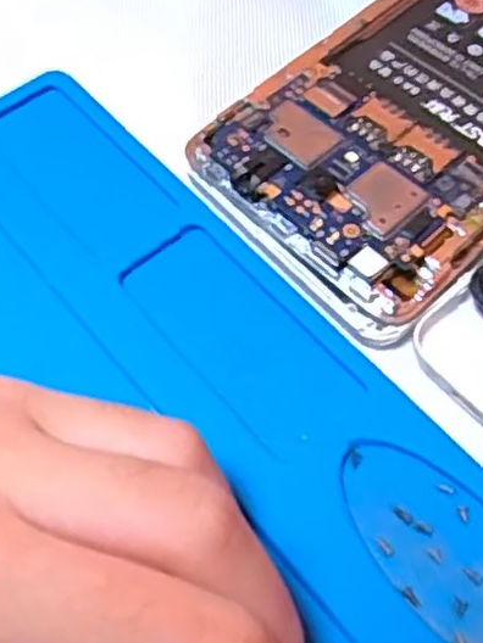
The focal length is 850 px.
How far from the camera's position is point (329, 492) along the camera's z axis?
0.579 ft

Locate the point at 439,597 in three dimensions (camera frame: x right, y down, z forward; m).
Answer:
(0.036, 0.050, 0.167)

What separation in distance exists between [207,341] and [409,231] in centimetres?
5.1

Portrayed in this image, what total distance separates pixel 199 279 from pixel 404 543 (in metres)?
0.072

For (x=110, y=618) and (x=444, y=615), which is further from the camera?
(x=444, y=615)

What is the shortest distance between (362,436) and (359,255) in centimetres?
3.9

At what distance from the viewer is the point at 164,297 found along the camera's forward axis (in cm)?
19.9

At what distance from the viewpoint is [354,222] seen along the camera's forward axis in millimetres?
192

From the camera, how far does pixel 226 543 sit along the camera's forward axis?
0.428 ft

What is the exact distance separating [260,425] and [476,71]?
11.2 centimetres

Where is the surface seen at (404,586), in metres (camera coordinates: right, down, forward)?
(0.030, 0.049, 0.168)

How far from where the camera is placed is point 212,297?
19.8cm

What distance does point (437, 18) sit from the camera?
229 millimetres

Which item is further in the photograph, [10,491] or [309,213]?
[309,213]

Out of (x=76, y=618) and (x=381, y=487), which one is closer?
(x=76, y=618)

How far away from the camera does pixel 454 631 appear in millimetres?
164

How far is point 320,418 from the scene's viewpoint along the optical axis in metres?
0.183

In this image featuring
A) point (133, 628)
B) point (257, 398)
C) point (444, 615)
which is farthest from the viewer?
point (257, 398)

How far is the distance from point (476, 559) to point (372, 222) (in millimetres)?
72

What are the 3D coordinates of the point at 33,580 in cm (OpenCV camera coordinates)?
(-2.9, 3.5, 12.1)

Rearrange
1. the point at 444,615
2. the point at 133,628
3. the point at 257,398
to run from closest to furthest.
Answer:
the point at 133,628
the point at 444,615
the point at 257,398

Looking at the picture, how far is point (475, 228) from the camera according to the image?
7.61 inches
